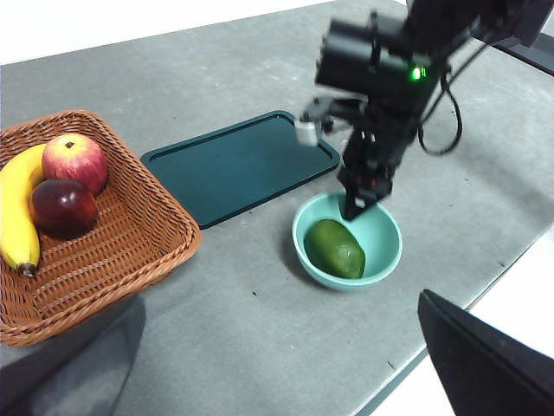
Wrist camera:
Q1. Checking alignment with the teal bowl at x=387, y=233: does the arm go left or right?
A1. Looks like right.

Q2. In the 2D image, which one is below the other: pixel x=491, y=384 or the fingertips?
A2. In the 2D image, pixel x=491, y=384 is below the fingertips.

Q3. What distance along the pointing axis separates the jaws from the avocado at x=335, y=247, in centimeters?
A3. 29.1 centimeters or so.

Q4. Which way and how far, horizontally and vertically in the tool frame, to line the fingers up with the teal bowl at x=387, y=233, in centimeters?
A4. Move the gripper 12.0 centimeters right and 11.7 centimeters down.

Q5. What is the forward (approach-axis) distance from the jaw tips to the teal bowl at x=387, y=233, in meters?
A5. Roughly 0.314 meters ahead of the tips.

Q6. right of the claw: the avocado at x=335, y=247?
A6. yes

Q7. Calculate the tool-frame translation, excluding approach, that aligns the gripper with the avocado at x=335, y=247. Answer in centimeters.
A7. To line the gripper up with the avocado at x=335, y=247 in its own frame, it should move 5.7 centimeters right and 12.4 centimeters down.

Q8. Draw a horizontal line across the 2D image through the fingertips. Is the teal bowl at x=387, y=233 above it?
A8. Yes.

